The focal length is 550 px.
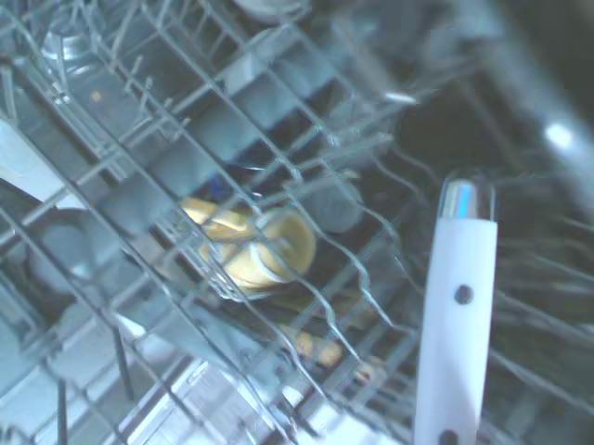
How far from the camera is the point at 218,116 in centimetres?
32.3

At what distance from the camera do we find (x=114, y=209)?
30.3cm

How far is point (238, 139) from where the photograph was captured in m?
0.328

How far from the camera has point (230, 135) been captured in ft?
1.069

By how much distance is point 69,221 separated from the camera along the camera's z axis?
11.80 inches

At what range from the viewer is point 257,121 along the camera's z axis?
1.094 ft
